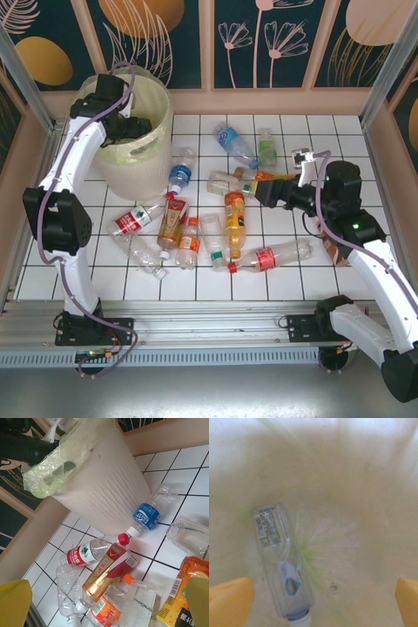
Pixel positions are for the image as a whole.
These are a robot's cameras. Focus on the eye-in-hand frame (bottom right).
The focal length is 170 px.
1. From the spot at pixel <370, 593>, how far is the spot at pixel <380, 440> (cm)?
28 cm
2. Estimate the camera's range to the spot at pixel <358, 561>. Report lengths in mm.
290 mm
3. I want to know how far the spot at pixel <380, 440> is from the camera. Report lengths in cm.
32 cm
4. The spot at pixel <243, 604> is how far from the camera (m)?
0.09 m
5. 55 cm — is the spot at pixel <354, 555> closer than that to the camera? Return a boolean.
true
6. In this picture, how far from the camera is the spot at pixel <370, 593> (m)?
0.28 m
